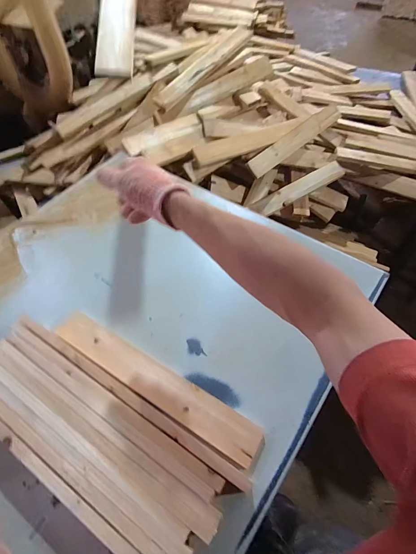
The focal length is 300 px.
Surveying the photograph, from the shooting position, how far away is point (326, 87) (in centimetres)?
155.7

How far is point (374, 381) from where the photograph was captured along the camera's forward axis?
0.740 feet

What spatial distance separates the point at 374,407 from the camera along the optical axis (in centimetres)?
22.3

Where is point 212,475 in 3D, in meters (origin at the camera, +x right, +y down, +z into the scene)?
(0.007, 0.297, 0.444)

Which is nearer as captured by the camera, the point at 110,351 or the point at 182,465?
the point at 182,465

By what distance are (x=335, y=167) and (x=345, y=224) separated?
1.009 ft

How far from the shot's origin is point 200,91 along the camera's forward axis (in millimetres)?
1077

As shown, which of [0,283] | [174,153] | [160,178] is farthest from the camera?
[174,153]

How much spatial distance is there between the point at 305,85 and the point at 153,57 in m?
0.905

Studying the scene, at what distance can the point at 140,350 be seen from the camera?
0.621 m

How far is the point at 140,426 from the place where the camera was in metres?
0.485

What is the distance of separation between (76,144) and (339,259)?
100.5cm

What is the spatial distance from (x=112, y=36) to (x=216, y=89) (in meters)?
0.580

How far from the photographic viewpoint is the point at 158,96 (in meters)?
1.078

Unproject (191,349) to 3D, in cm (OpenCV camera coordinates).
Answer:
(-3.5, 15.4, 62.5)

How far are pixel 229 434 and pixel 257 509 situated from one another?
112 millimetres

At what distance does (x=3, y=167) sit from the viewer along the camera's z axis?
1516 mm

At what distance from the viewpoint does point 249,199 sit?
1.128 metres

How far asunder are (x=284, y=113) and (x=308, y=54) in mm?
964

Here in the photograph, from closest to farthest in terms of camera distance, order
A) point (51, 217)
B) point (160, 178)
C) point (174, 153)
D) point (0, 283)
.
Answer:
point (160, 178), point (0, 283), point (51, 217), point (174, 153)

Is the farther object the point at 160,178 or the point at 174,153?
the point at 174,153

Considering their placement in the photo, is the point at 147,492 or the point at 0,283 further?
the point at 0,283

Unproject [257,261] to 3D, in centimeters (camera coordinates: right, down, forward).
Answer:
(5.5, -1.7, 32.6)
